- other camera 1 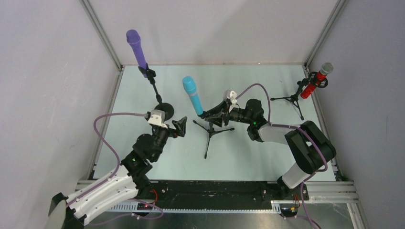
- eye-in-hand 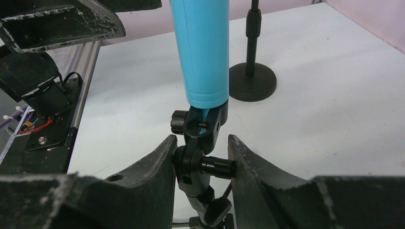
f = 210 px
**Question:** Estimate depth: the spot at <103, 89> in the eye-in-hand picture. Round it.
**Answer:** 47 centimeters

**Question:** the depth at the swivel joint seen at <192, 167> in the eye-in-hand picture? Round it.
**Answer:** 12 centimeters

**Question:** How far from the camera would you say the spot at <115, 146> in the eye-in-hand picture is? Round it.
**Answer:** 37 centimeters

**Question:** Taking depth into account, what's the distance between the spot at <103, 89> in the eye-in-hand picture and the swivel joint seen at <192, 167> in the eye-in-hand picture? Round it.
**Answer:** 43 centimeters

